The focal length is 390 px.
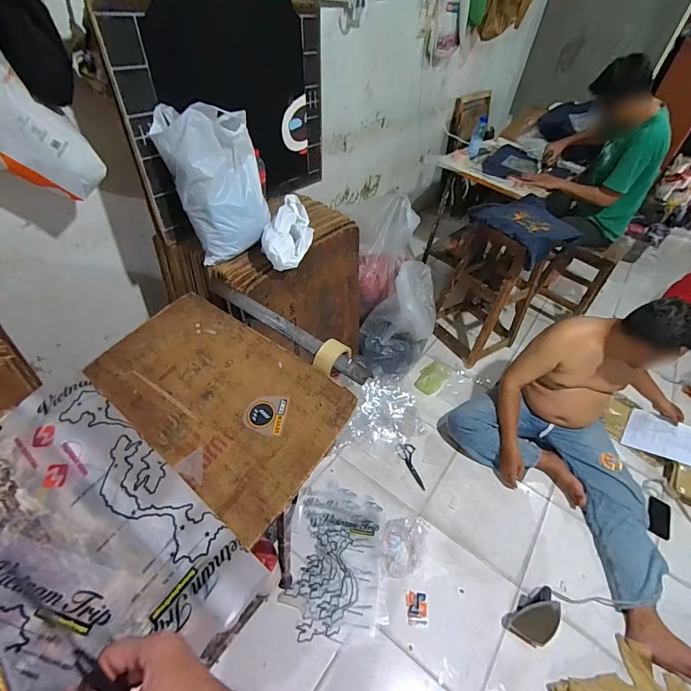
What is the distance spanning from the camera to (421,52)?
2.320 metres

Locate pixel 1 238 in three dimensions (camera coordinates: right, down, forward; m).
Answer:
(-0.984, -0.307, 1.116)

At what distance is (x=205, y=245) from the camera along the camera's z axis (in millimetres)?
1161

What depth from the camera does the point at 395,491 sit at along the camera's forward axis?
156.0 cm

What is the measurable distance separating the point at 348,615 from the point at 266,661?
273 mm

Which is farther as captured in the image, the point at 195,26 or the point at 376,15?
the point at 376,15

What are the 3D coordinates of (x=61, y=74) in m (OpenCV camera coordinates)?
(-0.658, -0.628, 0.903)

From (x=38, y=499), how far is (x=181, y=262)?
804mm

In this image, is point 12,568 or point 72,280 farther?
point 72,280

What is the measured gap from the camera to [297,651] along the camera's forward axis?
46.37 inches

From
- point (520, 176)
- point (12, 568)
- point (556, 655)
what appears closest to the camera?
point (12, 568)

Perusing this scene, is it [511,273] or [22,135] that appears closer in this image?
[22,135]

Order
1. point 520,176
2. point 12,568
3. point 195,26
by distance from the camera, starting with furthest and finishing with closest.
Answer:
point 520,176 → point 195,26 → point 12,568

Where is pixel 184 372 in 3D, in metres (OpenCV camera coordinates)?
(-0.365, 0.061, 0.884)

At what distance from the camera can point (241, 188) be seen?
1125 millimetres

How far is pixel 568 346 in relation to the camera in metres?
1.516

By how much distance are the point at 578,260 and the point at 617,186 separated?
0.463m

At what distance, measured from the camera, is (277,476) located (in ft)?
2.450

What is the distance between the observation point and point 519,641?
1.239 m

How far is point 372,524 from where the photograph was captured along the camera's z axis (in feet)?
4.737

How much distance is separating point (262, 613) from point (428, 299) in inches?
61.11

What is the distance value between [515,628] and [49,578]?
4.221ft

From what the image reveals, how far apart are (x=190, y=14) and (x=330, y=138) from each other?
1.080 m
